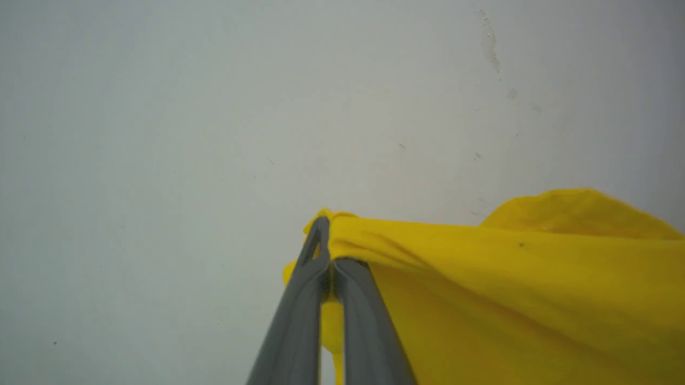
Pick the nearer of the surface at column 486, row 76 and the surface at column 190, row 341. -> the surface at column 486, row 76
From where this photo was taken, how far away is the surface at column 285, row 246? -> That's 423 millimetres.
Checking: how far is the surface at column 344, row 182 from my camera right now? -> The surface at column 344, row 182 sits about 404 millimetres away.
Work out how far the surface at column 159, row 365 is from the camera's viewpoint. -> 445 millimetres or so.
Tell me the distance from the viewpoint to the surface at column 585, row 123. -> 390 millimetres from the camera.
